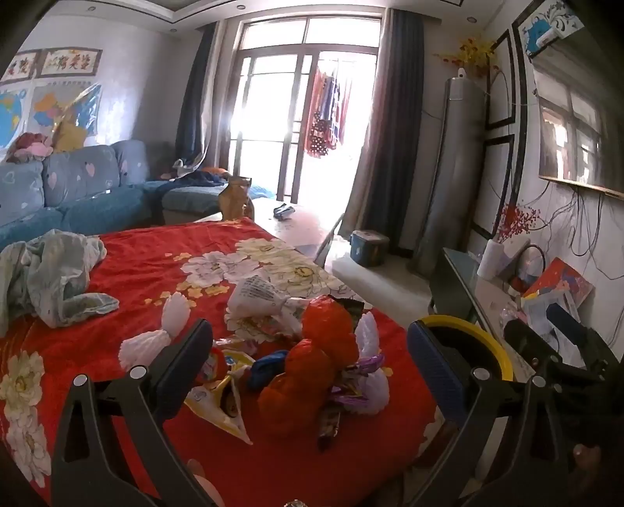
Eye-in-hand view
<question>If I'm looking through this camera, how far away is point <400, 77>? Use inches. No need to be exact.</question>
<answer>approx. 63in</answer>
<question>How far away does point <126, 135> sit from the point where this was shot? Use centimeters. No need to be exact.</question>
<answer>approx. 205cm</answer>
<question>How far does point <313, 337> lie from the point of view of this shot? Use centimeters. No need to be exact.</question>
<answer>approx. 23cm</answer>
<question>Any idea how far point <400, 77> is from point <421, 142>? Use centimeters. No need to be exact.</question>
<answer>approx. 66cm</answer>
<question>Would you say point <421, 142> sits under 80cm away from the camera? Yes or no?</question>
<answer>no</answer>
